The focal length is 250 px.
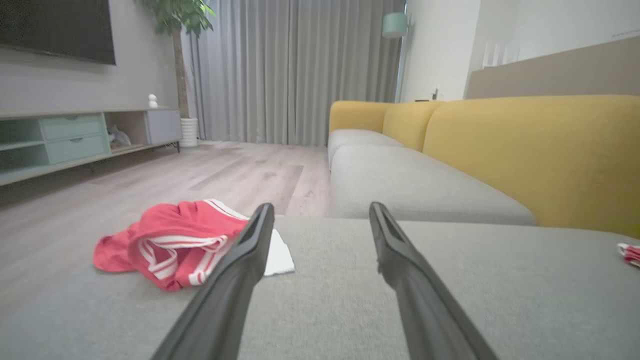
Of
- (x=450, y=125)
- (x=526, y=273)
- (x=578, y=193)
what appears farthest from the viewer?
(x=450, y=125)

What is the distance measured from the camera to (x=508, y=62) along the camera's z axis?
64.91 inches

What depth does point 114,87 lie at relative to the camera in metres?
2.183

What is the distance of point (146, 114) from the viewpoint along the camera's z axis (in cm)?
218.3

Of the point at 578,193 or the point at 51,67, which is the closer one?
the point at 578,193

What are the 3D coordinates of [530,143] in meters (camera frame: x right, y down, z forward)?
(0.692, -0.157, 0.781)

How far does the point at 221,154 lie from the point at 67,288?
2.629 meters

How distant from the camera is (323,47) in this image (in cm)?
334.3

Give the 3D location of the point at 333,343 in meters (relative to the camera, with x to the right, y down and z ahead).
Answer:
(0.012, 0.142, 0.225)

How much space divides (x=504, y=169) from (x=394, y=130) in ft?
4.934

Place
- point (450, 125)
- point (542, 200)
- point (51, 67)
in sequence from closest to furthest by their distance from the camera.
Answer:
point (542, 200) < point (450, 125) < point (51, 67)

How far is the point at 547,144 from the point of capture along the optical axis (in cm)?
71.9

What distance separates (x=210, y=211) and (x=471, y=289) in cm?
37.3

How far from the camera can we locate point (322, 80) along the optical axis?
3.472m

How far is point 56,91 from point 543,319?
9.021 ft

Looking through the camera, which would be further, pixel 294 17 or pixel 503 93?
pixel 294 17

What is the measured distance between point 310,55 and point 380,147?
8.367ft

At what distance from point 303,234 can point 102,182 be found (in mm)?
2010

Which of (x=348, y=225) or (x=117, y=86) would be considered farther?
(x=117, y=86)

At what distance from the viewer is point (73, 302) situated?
0.861 feet

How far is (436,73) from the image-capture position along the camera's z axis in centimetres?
219.5

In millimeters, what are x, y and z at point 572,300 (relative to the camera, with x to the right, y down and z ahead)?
(305, 133, 279)

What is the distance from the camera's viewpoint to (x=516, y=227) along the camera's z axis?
1.607 feet
